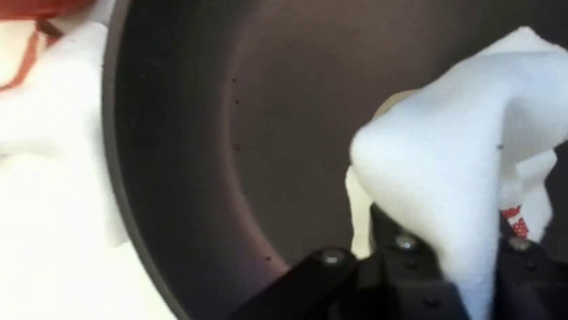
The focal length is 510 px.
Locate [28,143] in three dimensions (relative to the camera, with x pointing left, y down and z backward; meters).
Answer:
(0.137, -0.009, -0.290)

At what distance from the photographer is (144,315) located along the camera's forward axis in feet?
1.221

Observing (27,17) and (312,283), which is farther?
(27,17)

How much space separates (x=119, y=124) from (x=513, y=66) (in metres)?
0.186

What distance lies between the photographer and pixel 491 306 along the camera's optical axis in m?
0.117

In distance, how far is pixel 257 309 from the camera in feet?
0.339

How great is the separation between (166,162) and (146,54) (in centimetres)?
5.7

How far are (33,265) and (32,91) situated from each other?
6.69 inches

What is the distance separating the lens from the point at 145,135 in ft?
0.870

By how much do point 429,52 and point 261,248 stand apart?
0.150 m

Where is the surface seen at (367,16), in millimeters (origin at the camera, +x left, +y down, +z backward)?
(-42, -72, -250)

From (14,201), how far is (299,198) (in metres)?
0.207

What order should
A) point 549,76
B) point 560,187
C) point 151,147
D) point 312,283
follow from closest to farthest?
point 312,283, point 549,76, point 560,187, point 151,147

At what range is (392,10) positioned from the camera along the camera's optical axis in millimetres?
244

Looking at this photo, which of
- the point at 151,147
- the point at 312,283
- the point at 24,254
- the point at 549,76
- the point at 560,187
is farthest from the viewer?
the point at 24,254

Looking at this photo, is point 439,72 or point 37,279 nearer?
point 439,72

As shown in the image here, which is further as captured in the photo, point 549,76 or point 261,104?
point 261,104

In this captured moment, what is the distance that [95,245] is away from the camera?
326 mm

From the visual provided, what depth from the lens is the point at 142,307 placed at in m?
0.371

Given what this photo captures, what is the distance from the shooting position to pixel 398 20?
244 mm

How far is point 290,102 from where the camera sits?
28.0cm

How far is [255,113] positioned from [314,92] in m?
0.038

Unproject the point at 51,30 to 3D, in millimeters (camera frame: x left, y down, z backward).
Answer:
(136, -76, -315)
